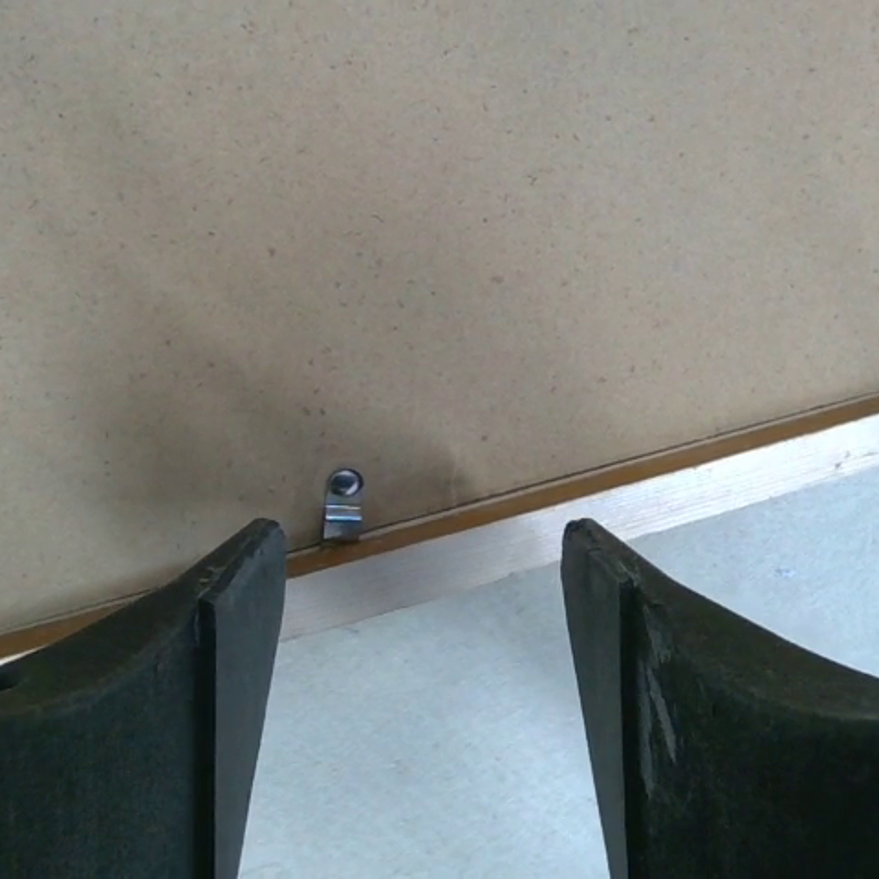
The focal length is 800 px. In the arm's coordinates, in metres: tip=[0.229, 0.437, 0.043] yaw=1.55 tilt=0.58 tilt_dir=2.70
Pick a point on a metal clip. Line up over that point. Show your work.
Metal clip: at (345, 486)
Where the gripper would land: (391, 475)
Error right in the image ≈ -0.010 m
Error up in the image ≈ 0.000 m
Image right, in the arm's axes = (cos(yaw), sin(yaw)) = (cos(1.55), sin(1.55)) = (0.021, 1.000)
Image up, in the arm's axes = (-sin(yaw), cos(yaw)) = (-1.000, 0.021)
Move = error right · image right + error up · image up = -0.010 · (0.021, 1.000) + 0.000 · (-1.000, 0.021) = (0.000, -0.010) m
Target = tip + move = (0.229, 0.437) + (0.000, -0.010) = (0.229, 0.427) m
Length of the move = √(0.000² + (-0.010)²) = 0.010 m
Lined up before the move (within 0.02 m)? 0.010 < 0.02, so yes
